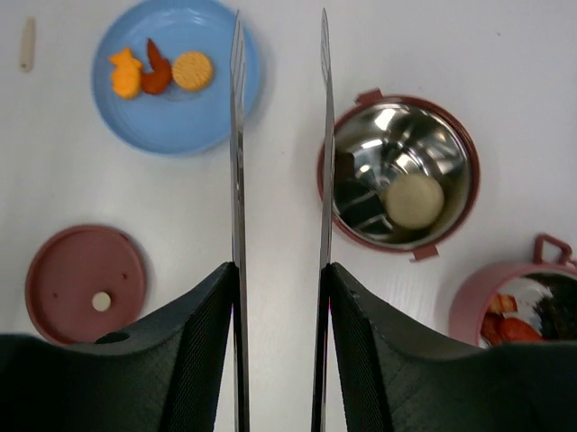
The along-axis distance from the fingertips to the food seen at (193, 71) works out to 32.1cm.
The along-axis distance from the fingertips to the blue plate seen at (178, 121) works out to 28.1cm.
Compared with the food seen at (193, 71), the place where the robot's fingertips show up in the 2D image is lower.
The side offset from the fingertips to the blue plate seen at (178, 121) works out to 12.7cm left.
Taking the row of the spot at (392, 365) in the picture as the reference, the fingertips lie above it.
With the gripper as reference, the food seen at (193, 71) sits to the left.
